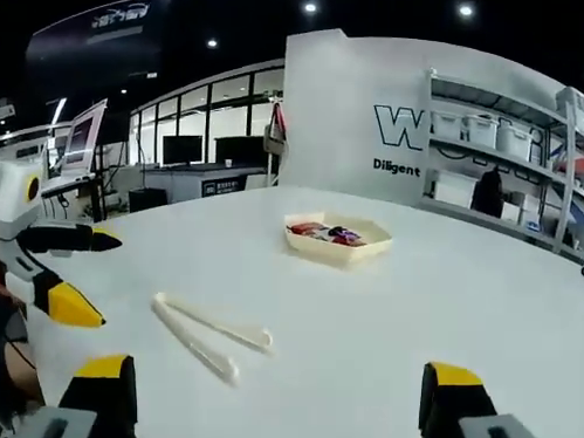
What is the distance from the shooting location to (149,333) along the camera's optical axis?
0.19 metres

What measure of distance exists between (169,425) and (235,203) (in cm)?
70.5

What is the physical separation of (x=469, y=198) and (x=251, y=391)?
7.536ft

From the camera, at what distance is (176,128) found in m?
4.35

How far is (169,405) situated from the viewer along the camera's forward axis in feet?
0.39

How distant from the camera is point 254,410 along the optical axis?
128mm

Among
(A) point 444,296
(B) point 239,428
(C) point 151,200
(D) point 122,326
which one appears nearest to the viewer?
(B) point 239,428

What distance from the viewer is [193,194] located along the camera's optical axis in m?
2.23

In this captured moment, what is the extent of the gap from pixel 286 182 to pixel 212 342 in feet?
9.44

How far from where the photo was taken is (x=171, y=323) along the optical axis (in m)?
0.20

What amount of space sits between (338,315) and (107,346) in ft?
0.78

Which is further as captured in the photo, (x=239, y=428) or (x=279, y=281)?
(x=279, y=281)

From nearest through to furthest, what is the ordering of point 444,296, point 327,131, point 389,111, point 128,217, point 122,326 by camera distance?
1. point 122,326
2. point 444,296
3. point 128,217
4. point 389,111
5. point 327,131

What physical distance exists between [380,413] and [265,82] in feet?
13.40

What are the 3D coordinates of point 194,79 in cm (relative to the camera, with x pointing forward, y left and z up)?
(390.6, 176.1, 274.1)

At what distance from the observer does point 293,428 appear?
116 millimetres

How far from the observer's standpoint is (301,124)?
277.8 centimetres

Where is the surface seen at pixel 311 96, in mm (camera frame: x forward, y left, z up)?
(2651, -250, 1447)

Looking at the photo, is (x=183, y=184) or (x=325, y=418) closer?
(x=325, y=418)

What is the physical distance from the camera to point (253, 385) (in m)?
0.15

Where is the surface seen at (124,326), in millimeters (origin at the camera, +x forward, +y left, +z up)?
(187, 166, -102)

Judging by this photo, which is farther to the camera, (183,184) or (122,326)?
(183,184)

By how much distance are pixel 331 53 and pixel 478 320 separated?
3.04 m
